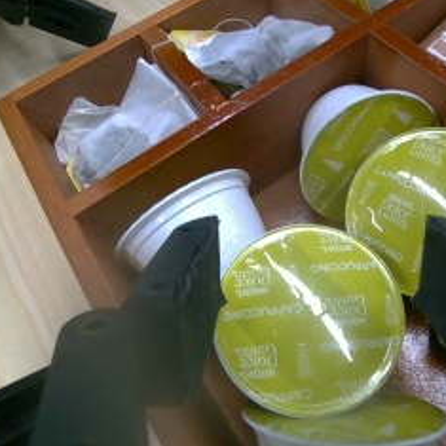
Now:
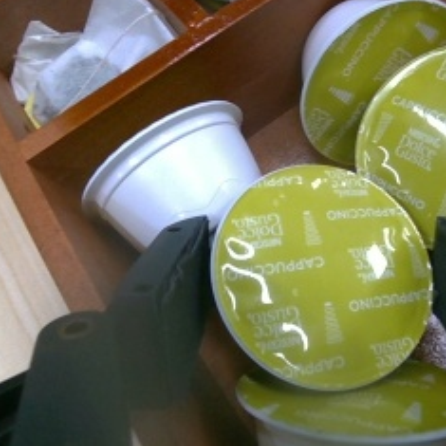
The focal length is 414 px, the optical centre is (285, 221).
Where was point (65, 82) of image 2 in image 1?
[102, 148]
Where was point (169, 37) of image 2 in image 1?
[193, 115]
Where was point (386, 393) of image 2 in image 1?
[367, 415]
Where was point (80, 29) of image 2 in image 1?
[116, 104]
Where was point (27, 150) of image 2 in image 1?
[74, 207]
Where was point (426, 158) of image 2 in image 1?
[402, 219]
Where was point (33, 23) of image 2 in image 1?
[77, 99]
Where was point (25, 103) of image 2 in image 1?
[67, 164]
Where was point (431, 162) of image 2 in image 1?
[407, 222]
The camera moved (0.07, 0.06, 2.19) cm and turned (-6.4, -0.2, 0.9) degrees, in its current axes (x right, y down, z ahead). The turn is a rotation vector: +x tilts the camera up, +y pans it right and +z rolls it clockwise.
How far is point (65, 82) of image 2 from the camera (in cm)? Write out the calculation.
Same point in image 1: (102, 148)
Lens distortion: small
Corrected for the turn = (102, 148) rotated by (6.4, 0.2, -0.9) degrees = (97, 102)
Disparity in x = 97 - 65 = 32 px
Pixels from centre = 97 - 285 = -188 px
Depth = (focal length × move right - pixels from centre × move ahead) / disparity = (414 × 0.07 - (-188) × 2.19) / 32 = (28.98 - (-411.72)) / 32 = 440.7 / 32 = 13.8 cm
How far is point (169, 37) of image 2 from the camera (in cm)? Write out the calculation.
Same point in image 1: (193, 115)
Lens distortion: small
Corrected for the turn = (193, 115) rotated by (6.4, 0.2, -0.9) degrees = (189, 66)
Disparity in y = 66 - 37 = 29 px
Pixels from centre = 66 - 221 = -155 px
Depth = (focal length × move down - pixels from centre × move ahead) / disparity = (414 × 0.06 - (-155) × 2.19) / 29 = (24.84 - (-339.45)) / 29 = 364.29 / 29 = 12.6 cm
